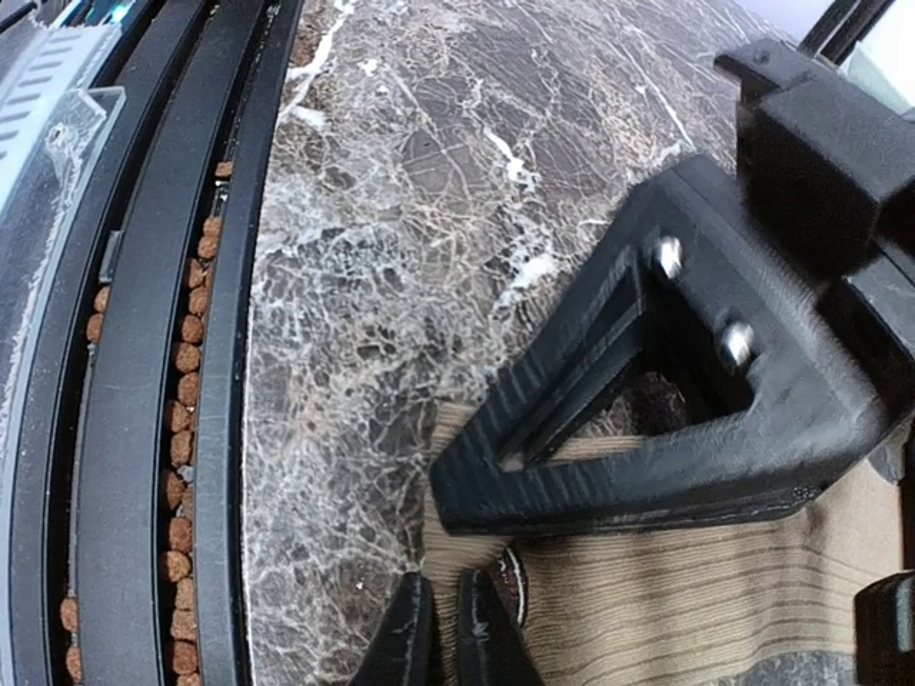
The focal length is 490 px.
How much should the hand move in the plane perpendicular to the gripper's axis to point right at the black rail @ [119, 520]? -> Left 74 mm, then up 13 mm.
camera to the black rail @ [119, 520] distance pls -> About 89 mm.
